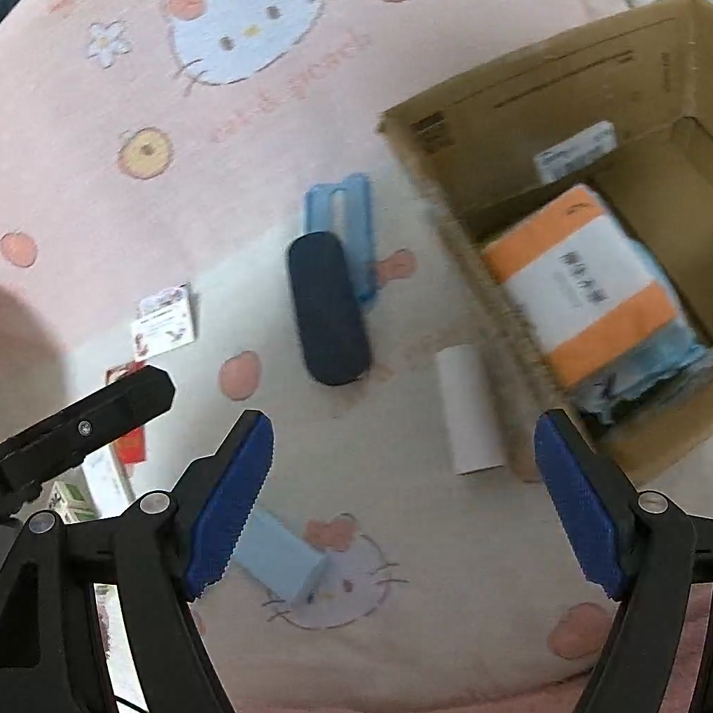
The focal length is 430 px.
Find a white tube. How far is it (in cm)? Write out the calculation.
Position in the image: (463, 384)
Endpoints: (444, 413), (493, 403)
Apparent size = √((493 - 444)² + (413 - 403)²) = 50 px
Physical size ≈ 3.8 cm
Depth = focal length × physical size / apparent size = 430 × 3.8 / 50 = 32.7 cm
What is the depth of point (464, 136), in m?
0.279
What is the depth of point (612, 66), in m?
0.259
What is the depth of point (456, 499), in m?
0.315
